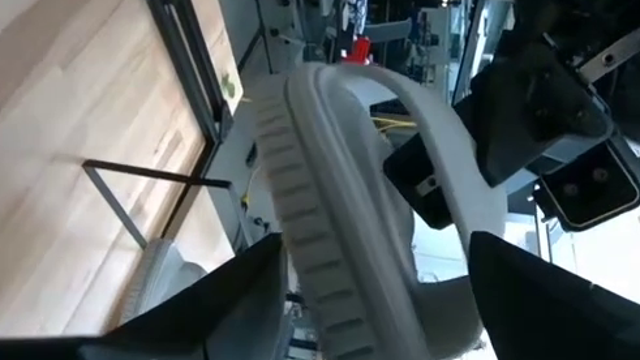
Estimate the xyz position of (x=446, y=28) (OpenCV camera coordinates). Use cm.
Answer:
(112.0, -134.4, 365.6)

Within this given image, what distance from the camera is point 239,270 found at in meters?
0.082

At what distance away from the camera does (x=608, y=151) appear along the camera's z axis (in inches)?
9.22

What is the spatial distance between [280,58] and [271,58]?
0.500 ft

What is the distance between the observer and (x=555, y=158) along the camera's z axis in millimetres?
221

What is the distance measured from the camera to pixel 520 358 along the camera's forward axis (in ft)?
0.260

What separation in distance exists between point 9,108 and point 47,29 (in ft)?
0.295

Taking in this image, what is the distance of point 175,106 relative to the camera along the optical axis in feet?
2.249

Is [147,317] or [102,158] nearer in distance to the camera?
[147,317]

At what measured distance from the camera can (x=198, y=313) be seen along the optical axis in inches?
2.56

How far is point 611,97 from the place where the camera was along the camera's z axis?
8.91 inches

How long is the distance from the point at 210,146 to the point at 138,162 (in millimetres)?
199

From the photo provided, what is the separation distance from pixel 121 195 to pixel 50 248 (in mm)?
125

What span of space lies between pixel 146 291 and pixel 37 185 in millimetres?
204

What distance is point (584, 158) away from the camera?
245 millimetres

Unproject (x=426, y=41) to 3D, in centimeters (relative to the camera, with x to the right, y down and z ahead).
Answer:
(97.3, -126.1, 376.7)

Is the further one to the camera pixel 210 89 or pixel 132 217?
pixel 210 89

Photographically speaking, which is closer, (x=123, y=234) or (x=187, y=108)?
(x=123, y=234)

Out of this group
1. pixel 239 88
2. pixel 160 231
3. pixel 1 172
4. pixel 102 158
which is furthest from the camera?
pixel 239 88

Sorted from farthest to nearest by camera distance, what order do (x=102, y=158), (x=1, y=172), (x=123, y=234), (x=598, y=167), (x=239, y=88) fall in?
1. (x=239, y=88)
2. (x=123, y=234)
3. (x=102, y=158)
4. (x=1, y=172)
5. (x=598, y=167)

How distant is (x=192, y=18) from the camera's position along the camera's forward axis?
0.666 metres

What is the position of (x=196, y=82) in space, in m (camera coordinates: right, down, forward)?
(-0.205, -0.162, 0.715)

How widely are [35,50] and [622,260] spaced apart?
3.784 meters
